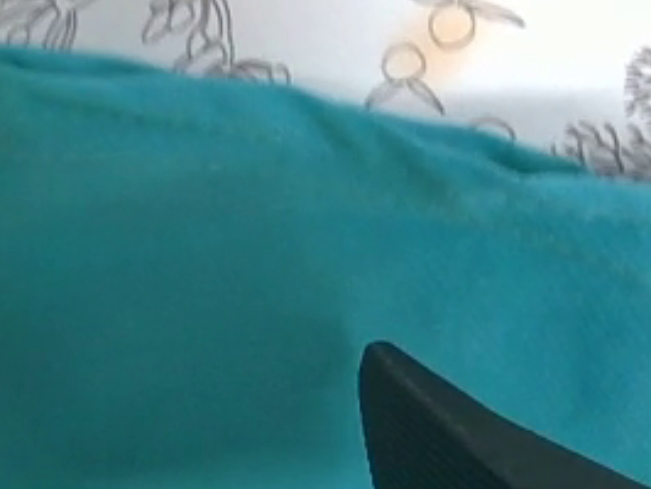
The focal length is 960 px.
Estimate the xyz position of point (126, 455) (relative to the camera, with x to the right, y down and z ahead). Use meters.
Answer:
(-0.034, 0.036, 0.159)

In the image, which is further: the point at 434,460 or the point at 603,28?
the point at 603,28

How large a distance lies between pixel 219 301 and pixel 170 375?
0.015m

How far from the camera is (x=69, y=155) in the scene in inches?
5.73

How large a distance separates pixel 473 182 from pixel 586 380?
3.4 centimetres

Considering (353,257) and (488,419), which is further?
(353,257)

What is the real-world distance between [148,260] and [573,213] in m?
0.064

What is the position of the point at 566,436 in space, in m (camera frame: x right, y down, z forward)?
(0.036, 0.029, 0.154)

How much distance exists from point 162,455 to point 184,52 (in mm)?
67

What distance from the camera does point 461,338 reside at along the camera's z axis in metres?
0.152

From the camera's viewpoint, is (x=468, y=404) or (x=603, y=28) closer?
(x=468, y=404)

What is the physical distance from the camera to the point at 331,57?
14.8cm

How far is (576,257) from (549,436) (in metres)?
0.028

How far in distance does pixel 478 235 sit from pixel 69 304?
0.065 meters

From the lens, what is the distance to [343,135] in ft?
0.486

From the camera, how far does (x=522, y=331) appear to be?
15.1cm

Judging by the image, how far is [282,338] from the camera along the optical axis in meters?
0.154

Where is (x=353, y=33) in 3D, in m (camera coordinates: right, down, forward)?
(0.004, -0.032, 0.148)

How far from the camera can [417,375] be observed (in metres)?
0.128

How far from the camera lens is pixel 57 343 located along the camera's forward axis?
6.06 inches

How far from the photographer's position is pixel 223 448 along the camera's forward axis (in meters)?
0.159
